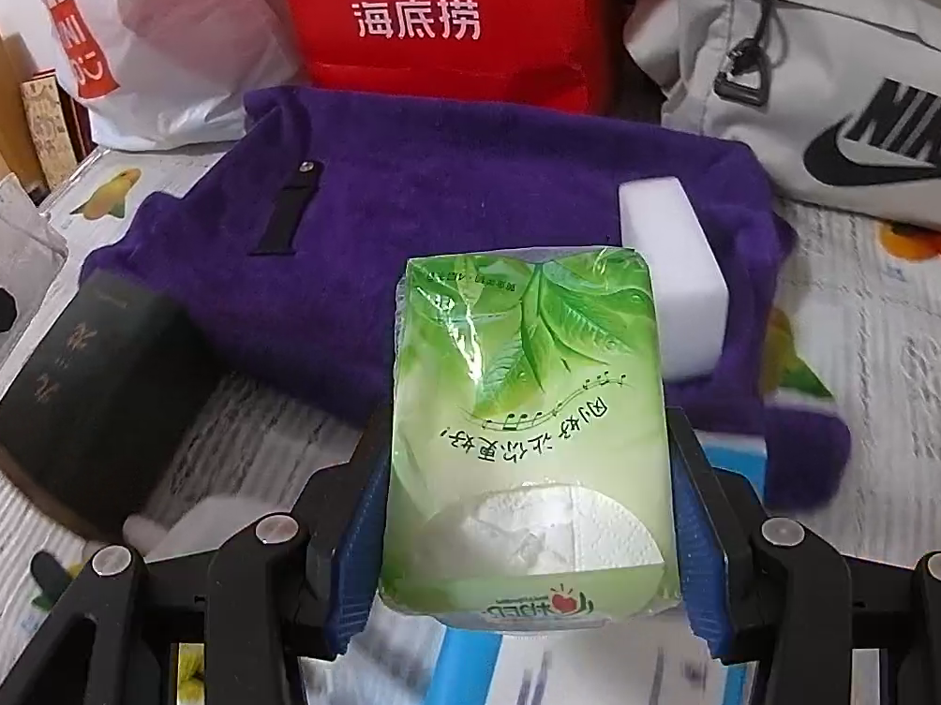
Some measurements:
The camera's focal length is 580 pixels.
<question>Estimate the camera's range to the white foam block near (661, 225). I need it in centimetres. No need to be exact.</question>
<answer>24 cm</answer>
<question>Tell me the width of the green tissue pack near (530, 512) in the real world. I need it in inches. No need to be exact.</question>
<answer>2 in</answer>
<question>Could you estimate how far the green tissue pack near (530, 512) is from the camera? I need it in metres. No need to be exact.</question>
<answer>0.09 m</answer>
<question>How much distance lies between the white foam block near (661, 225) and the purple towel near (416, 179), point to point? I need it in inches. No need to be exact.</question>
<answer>7 in</answer>
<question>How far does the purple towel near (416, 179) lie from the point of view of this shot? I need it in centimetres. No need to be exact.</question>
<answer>36 cm</answer>
